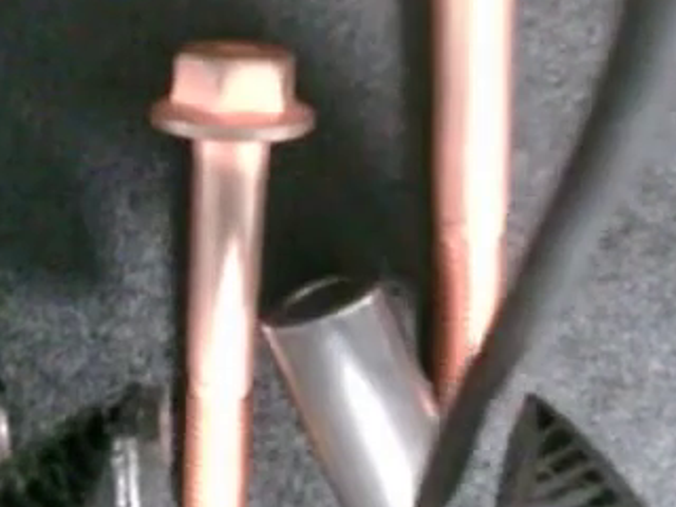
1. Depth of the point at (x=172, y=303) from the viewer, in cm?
about 14.8 centimetres
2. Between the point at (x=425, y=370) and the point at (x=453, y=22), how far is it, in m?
about 0.054 metres
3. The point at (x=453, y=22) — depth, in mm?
about 133 millimetres
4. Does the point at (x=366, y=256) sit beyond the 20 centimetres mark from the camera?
no
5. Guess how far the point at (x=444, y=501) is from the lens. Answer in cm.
about 16.0 centimetres
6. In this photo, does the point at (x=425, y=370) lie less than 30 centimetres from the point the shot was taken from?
yes
